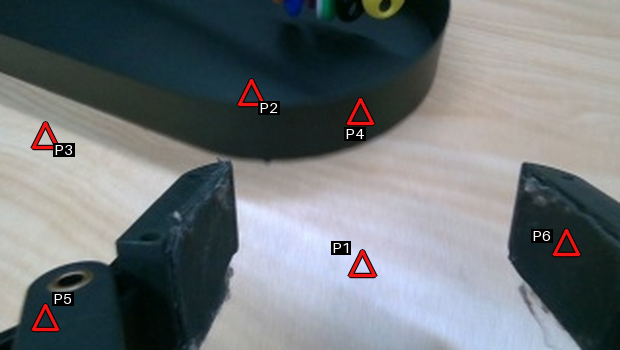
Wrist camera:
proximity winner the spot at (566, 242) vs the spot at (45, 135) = the spot at (566, 242)
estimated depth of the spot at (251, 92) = 19.6 centimetres
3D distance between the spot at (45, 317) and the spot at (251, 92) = 14.9 centimetres
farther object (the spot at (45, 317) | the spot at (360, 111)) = the spot at (360, 111)
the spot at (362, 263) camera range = 14.1 centimetres
